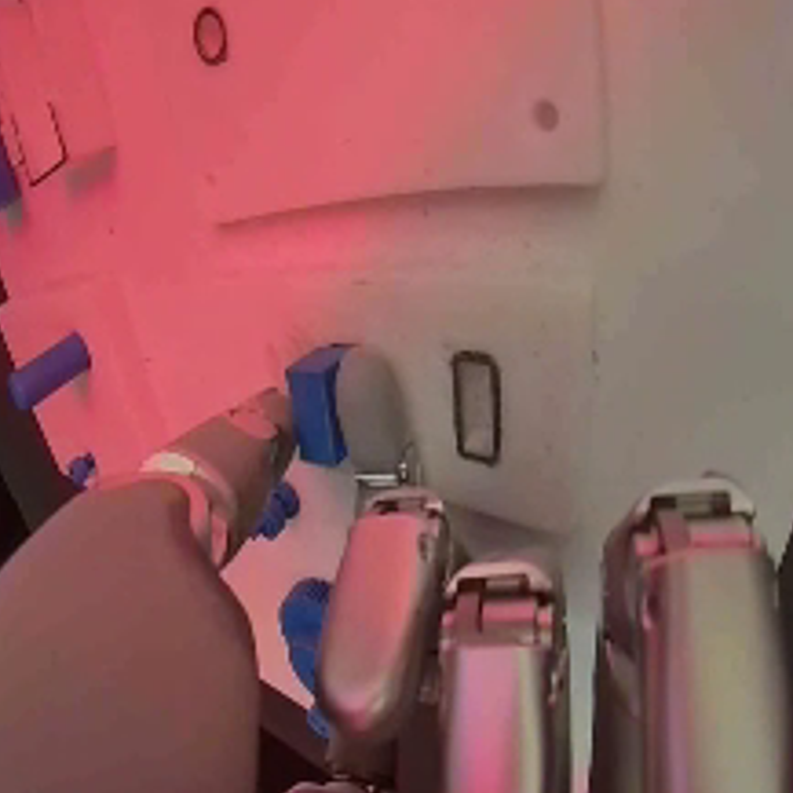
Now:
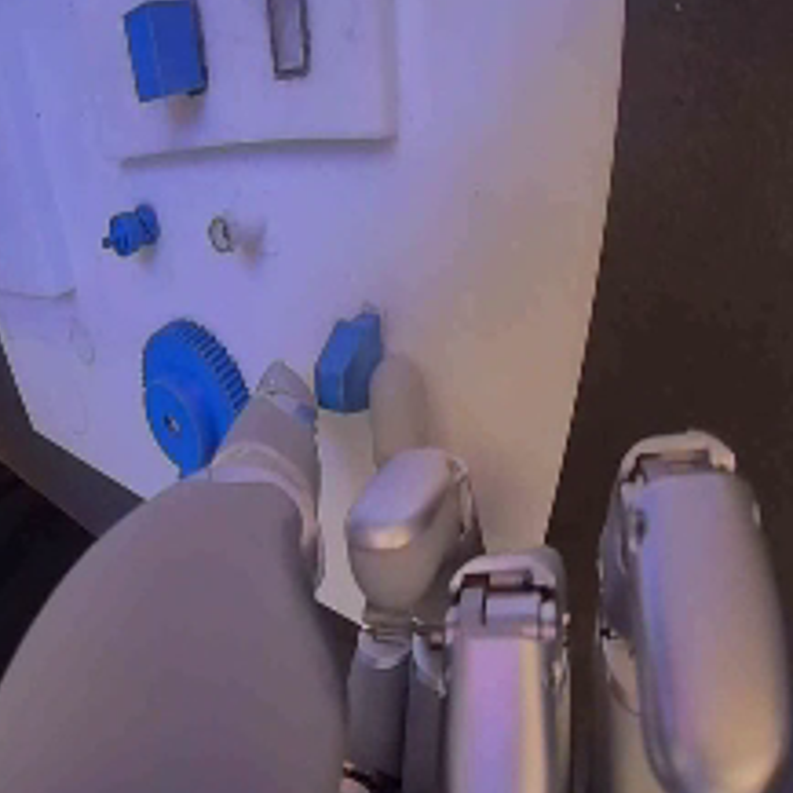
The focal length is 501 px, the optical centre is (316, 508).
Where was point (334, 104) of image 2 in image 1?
[521, 496]
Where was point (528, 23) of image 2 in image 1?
[719, 463]
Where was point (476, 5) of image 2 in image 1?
[675, 438]
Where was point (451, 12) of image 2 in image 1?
[649, 439]
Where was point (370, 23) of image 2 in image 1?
[569, 437]
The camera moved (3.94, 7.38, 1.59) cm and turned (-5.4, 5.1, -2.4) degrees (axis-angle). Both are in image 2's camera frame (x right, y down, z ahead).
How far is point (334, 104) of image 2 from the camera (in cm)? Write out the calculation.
In image 1: (521, 496)
Lens distortion: too large to triangulate
Depth ≈ 11.8 cm
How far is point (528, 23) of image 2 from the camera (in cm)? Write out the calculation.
In image 1: (719, 463)
Lens distortion: too large to triangulate
Depth ≈ 8.7 cm
